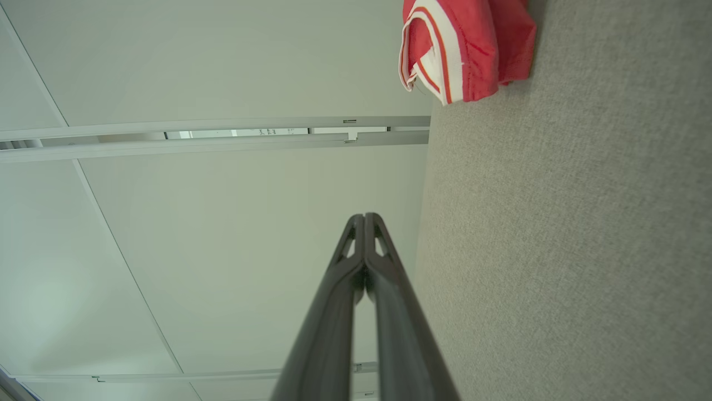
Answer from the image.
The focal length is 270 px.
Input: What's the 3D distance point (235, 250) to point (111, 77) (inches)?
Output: My estimate is 21.2 inches.
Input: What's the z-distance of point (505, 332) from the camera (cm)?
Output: Roughly 22.3 centimeters.
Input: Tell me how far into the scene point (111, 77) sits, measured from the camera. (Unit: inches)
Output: The depth is 24.6 inches.
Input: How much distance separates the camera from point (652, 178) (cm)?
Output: Close to 11.4 centimeters.
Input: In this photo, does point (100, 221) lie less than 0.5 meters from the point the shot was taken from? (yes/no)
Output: No.
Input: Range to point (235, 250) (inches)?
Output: Roughly 33.0 inches from the viewpoint.
